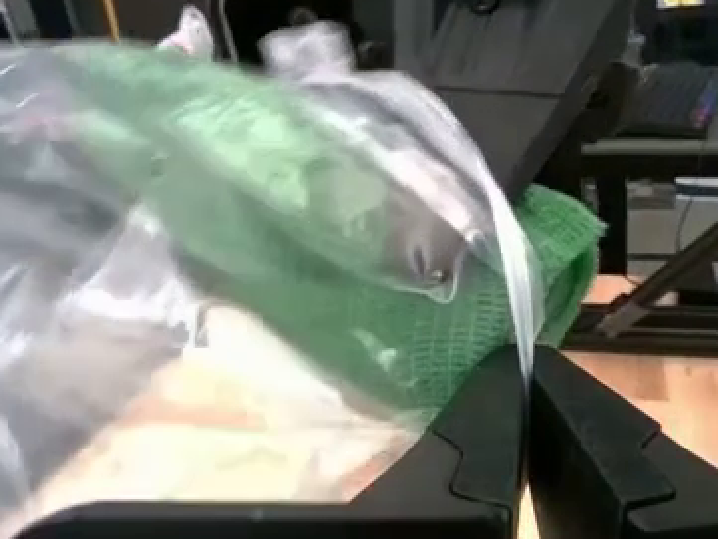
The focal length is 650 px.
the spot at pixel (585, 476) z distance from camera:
6.5 cm
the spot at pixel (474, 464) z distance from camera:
6.5 cm
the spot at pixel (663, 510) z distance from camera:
5.3 cm
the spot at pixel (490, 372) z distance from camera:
9.1 cm
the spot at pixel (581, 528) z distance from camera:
6.8 cm
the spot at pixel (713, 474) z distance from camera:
6.0 cm
